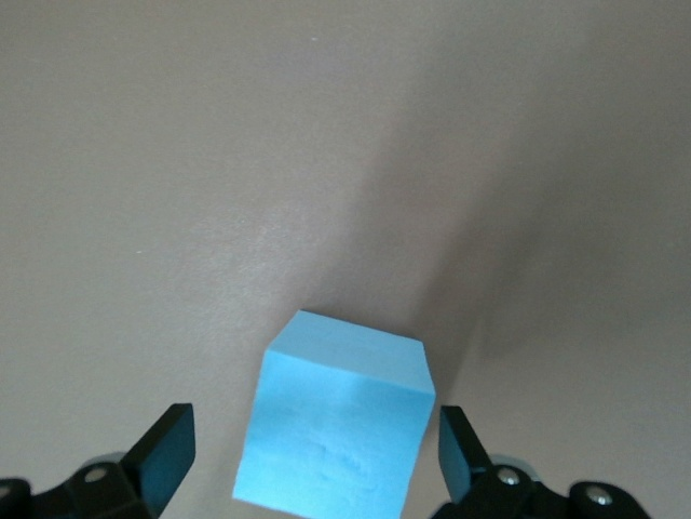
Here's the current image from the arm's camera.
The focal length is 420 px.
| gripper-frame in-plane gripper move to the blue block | 0.9 centimeters to the right, then 1.5 centimeters up |
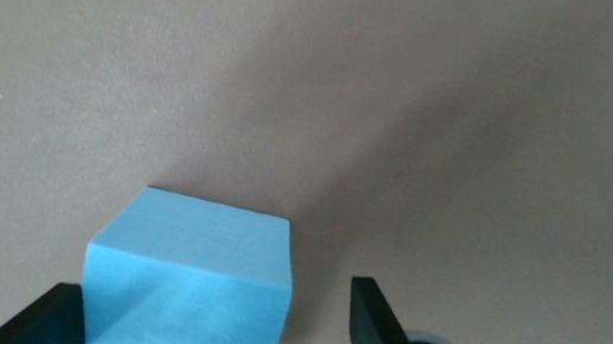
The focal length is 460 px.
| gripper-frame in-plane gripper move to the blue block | 0.8 centimeters to the left, then 1.5 centimeters up |
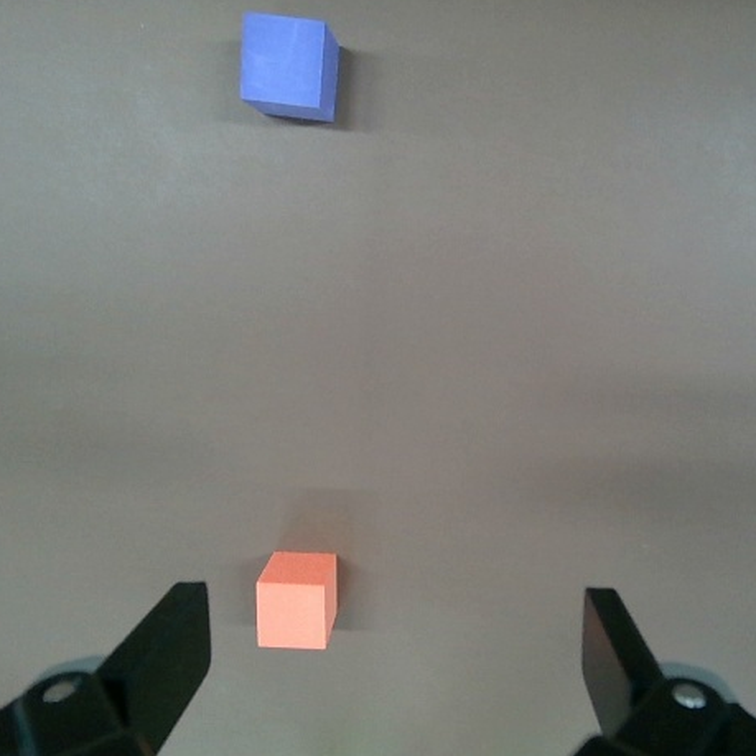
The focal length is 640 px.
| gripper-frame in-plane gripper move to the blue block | 9.6 centimeters to the left, then 25.0 centimeters up |
